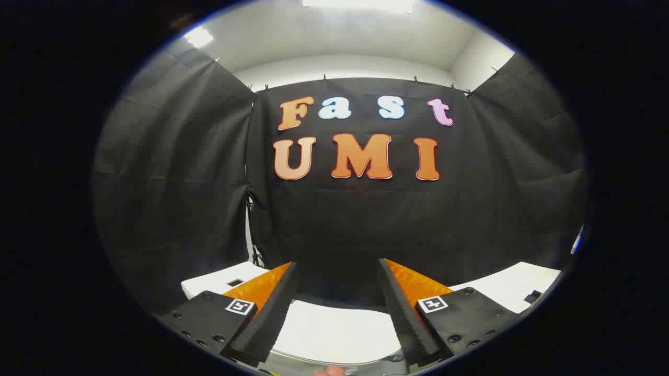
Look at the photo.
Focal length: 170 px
Find a black cloth wall and give the pixel. If something is missing from the image, reply null. (x=366, y=224)
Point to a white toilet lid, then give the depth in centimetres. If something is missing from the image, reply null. null
Quick check: how far is the spot at pixel (x=324, y=84) from the spot at pixel (x=407, y=119)? About 86.0 cm, straight-line.
The spot at pixel (x=426, y=93) is how far from the camera? It's 104.3 cm away.
